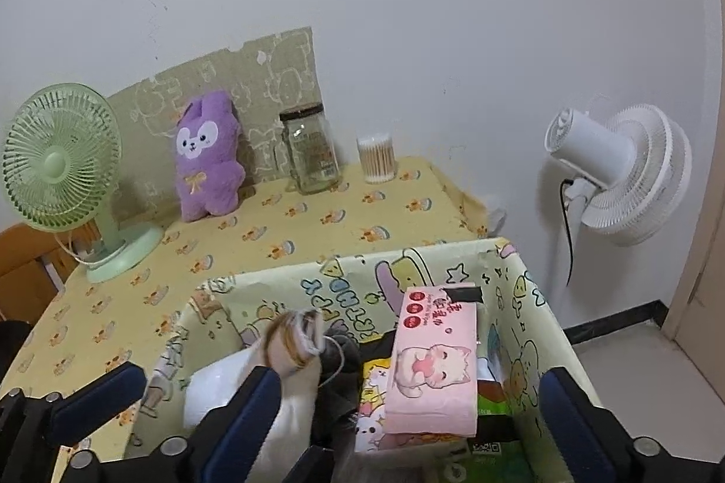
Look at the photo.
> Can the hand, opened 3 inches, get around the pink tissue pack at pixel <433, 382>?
yes
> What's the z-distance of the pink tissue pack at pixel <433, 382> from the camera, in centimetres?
15.6 centimetres
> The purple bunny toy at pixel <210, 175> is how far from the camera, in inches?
20.5 inches
